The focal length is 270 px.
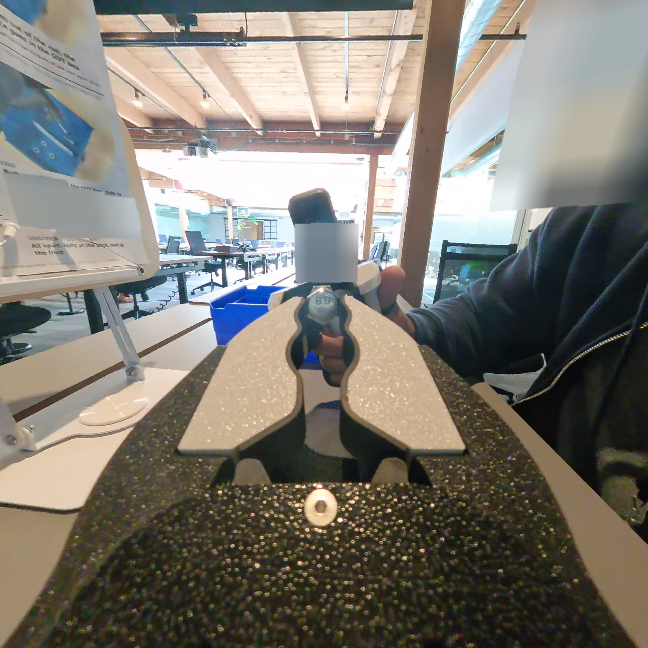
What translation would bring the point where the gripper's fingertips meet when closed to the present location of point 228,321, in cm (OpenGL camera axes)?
(-15.9, -0.7, -31.0)

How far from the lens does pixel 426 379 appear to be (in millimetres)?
81

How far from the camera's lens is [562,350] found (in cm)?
31.7

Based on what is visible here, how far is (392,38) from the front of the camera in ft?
8.953

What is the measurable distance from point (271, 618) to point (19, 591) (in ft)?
0.779

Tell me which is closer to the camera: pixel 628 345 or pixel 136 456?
pixel 136 456

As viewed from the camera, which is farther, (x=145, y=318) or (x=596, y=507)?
(x=145, y=318)

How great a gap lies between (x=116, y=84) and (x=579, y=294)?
6.743 meters

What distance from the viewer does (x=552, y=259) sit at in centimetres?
34.1

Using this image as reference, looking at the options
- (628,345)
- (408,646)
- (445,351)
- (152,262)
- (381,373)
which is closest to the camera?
(408,646)

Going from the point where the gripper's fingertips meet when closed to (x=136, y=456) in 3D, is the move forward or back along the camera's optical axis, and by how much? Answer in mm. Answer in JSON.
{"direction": "back", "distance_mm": 82}

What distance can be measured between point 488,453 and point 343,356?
0.060 m

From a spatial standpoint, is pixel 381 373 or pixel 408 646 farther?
pixel 381 373

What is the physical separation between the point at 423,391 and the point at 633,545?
273 mm

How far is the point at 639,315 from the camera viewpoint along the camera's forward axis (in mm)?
247

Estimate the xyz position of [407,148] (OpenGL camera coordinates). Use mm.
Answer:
(1424, 2994, -4633)

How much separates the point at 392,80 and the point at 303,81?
121.8 cm

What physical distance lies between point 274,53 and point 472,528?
5.230 m

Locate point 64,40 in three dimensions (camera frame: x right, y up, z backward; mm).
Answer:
(-277, 303, -290)

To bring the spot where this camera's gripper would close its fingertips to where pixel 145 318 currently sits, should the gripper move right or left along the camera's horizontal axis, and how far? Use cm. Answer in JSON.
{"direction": "left", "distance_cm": 45.5}

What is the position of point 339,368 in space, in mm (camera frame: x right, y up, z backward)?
(16, -45, -275)

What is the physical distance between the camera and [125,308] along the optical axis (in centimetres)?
348.7

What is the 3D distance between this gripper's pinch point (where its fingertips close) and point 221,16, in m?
4.519

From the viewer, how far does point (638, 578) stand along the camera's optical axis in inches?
7.00

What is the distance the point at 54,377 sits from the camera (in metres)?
0.395

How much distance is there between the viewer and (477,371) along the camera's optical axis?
16.26 inches

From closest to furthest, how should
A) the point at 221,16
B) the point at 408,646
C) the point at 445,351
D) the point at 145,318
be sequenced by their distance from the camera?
1. the point at 408,646
2. the point at 445,351
3. the point at 145,318
4. the point at 221,16
